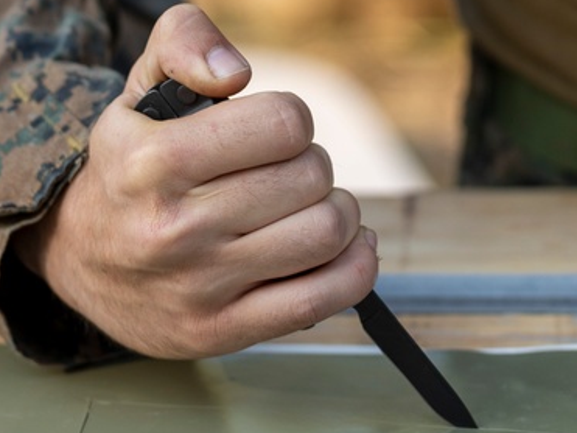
What's the overall length of the black knife? Give it in cm. Format: JSON -> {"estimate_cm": 18.0}
depth from camera for the black knife
Give it in cm. Format: JSON -> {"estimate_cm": 89.7}
